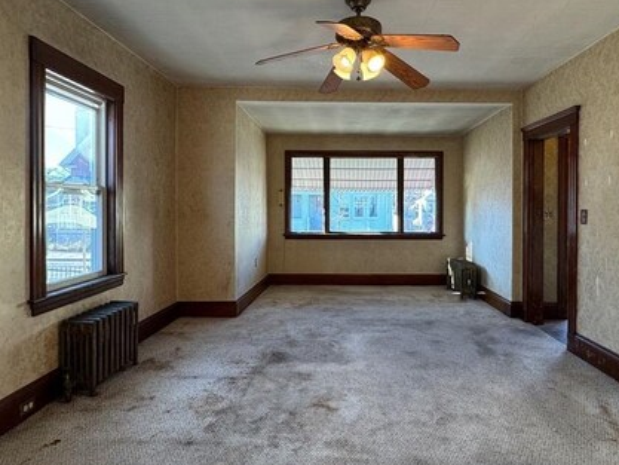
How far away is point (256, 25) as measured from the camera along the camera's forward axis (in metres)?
3.20

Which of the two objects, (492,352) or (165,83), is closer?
(492,352)

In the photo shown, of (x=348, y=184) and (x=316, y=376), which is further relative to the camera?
(x=348, y=184)

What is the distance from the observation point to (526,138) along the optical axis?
4.59 m

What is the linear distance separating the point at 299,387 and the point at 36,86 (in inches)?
102

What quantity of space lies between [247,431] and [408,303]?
3648 mm

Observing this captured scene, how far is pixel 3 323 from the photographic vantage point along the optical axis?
2574 millimetres

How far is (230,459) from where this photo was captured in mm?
2183

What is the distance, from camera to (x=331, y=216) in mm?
7366

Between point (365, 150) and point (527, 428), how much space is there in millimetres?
5469

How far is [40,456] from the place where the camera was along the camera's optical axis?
2.29 metres

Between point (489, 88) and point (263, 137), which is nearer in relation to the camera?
point (489, 88)

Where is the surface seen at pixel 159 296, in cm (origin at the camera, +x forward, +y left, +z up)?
(461, 154, -66)

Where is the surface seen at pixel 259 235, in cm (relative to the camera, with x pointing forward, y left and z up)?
(655, 74, -4)

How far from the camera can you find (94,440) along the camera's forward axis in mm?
2428

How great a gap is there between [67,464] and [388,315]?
11.7ft

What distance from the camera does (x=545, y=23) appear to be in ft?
9.70

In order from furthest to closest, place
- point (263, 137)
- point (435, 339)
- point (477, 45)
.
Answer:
point (263, 137), point (435, 339), point (477, 45)

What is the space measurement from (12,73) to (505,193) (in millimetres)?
4745

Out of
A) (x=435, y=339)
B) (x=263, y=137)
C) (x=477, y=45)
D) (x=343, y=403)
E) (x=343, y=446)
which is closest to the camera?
(x=343, y=446)

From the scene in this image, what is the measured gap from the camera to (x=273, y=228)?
288 inches

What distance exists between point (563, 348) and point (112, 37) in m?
4.76

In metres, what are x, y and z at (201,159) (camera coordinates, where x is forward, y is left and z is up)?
(4.99, 1.22, 0.84)
